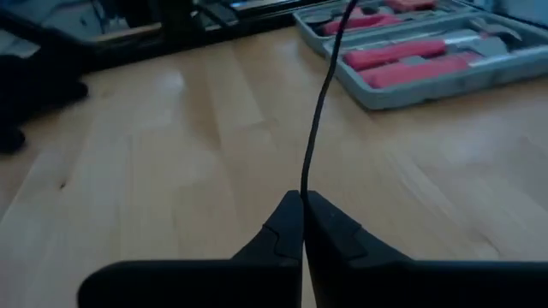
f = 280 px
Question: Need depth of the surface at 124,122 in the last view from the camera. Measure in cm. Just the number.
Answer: 29.1

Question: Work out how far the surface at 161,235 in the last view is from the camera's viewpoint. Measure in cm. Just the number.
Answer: 18.2

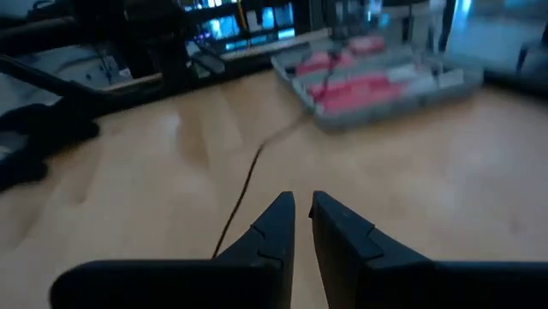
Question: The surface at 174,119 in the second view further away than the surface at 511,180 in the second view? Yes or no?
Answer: Yes.

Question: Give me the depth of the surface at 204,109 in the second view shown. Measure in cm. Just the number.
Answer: 42.7

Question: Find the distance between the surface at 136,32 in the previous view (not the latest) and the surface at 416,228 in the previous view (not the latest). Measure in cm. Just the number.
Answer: 48.5

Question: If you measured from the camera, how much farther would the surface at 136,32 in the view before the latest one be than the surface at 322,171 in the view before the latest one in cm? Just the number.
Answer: 24.1

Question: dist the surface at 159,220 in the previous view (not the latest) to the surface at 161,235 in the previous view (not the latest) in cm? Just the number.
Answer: 1.3

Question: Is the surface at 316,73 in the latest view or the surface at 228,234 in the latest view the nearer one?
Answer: surface at 228,234 in the latest view

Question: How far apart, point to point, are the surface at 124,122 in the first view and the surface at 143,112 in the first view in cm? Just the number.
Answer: 2.3

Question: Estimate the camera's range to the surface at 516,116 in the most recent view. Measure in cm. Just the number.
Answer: 28.0

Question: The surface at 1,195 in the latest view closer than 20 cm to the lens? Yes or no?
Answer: No.

